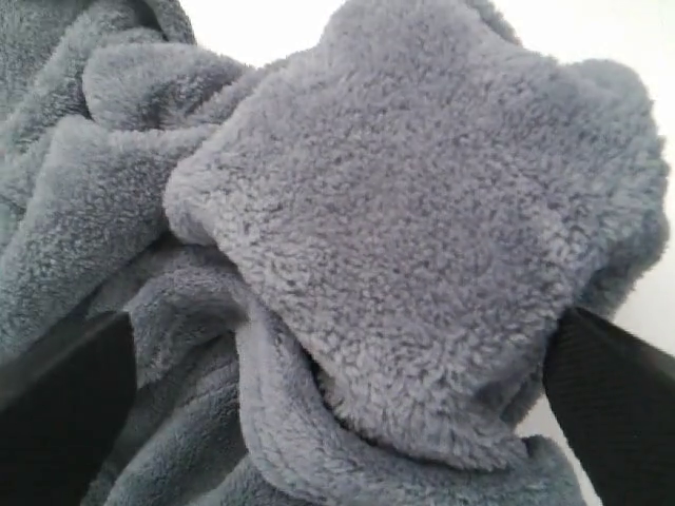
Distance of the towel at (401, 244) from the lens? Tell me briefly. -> I'd estimate 115 millimeters.
